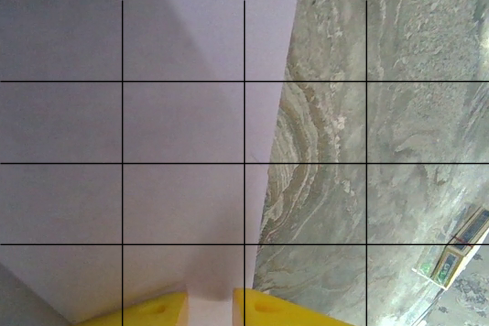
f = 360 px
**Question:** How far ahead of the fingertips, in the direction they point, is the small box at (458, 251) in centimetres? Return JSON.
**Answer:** {"answer_cm": 23.5}

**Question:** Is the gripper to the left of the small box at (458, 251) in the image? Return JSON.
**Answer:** {"answer": true}

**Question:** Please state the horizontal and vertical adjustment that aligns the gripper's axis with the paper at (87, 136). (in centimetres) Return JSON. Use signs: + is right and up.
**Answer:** {"right_cm": -1.8, "up_cm": 5.3}

